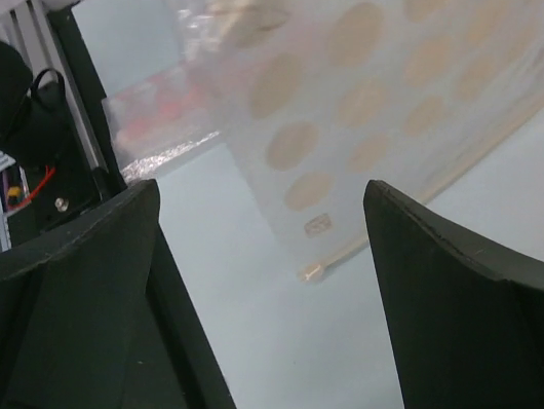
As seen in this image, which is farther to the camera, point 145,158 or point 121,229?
point 145,158

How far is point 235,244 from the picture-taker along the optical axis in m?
0.381

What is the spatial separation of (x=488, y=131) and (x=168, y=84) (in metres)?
0.350

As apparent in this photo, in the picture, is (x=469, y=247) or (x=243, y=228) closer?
(x=469, y=247)

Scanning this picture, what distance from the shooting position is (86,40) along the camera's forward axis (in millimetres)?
547

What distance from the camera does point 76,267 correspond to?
94 mm

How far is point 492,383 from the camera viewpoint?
7.3 cm

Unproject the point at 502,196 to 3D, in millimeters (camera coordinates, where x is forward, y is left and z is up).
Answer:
(342, -192, 7)

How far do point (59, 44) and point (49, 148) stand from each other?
0.200m

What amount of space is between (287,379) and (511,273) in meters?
0.277

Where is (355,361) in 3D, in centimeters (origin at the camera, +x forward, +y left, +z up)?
(31.3, -6.3, -11.7)

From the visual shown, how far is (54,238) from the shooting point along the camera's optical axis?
9.8 cm

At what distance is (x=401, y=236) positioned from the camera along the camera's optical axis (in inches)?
4.47

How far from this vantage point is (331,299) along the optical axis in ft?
1.109

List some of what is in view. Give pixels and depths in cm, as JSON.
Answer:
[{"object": "zipper", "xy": [347, 250], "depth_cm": 35.4}]

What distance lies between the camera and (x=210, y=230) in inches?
15.50

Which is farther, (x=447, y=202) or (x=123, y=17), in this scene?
(x=123, y=17)

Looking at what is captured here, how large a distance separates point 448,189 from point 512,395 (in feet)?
1.028
